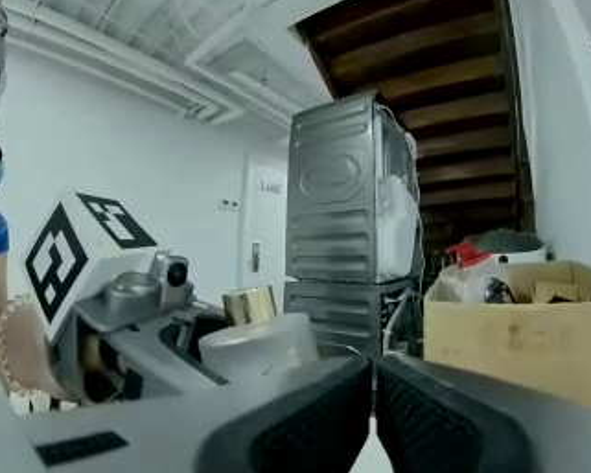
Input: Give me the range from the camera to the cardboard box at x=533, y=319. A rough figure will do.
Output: 45 centimeters.
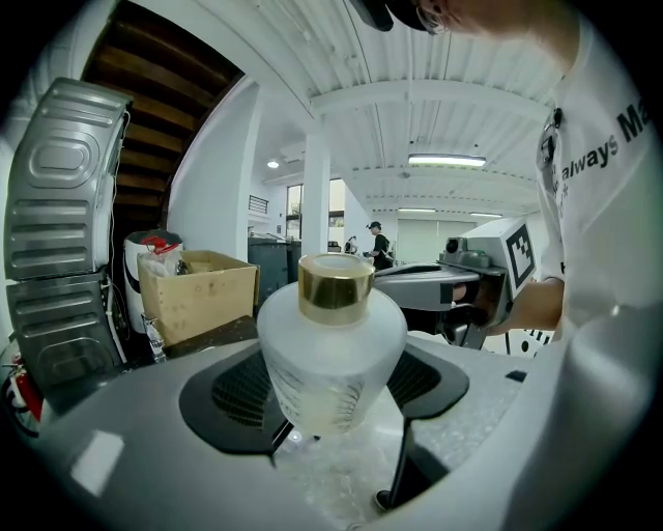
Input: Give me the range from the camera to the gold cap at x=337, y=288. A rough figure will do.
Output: 7 centimeters.
